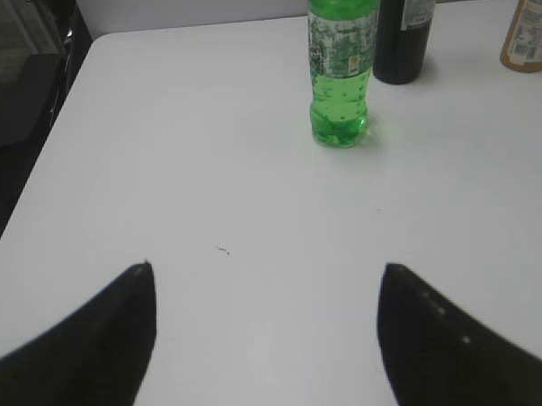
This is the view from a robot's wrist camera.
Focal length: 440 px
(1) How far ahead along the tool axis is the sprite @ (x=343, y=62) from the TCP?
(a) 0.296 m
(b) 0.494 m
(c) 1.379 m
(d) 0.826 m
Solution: (a)
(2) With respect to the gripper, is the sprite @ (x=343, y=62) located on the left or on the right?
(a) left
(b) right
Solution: (b)
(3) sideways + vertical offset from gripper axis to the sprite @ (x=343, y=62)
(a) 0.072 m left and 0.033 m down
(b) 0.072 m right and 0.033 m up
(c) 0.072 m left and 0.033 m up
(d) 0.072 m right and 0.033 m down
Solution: (b)
